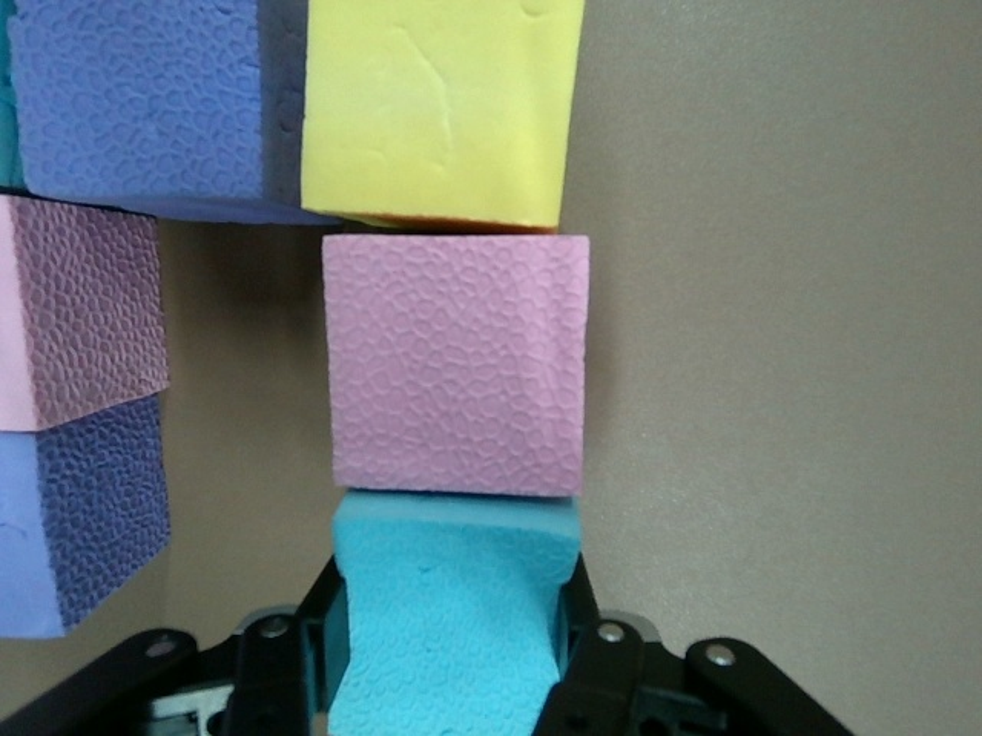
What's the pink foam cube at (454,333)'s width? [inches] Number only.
2.3

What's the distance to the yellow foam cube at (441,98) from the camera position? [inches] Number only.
5.0

